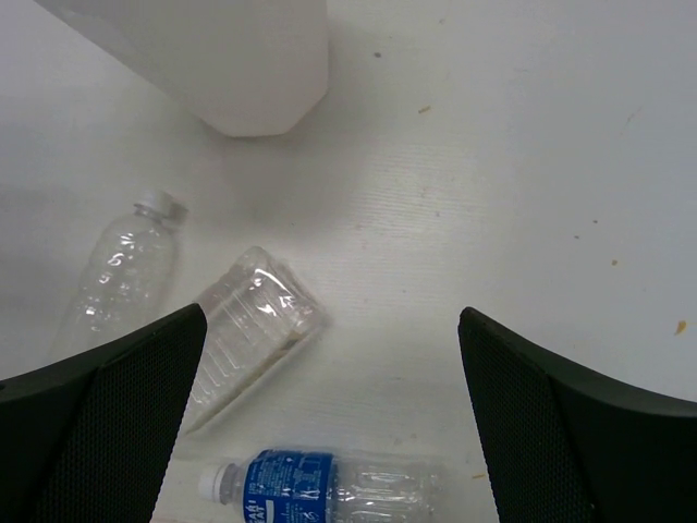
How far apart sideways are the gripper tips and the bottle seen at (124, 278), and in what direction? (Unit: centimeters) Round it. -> left: 21 cm
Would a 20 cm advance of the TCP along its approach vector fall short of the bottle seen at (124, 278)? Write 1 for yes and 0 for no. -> 0
